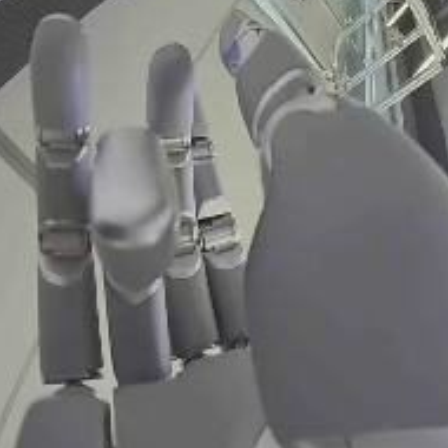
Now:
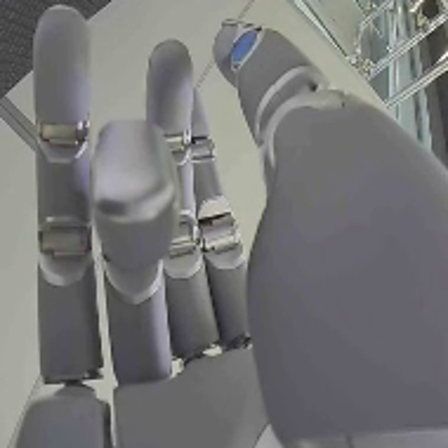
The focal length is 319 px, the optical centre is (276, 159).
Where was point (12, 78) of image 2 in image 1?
out of view
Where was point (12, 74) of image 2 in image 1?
out of view
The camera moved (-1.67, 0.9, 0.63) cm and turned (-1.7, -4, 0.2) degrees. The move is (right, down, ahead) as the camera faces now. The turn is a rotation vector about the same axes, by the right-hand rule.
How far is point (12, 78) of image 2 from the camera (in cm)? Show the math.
In image 1: out of view, so can't triangulate
Estimated depth ≈ 29.5 cm
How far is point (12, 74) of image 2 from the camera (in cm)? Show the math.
In image 1: out of view, so can't triangulate
Estimated depth ≈ 29.1 cm
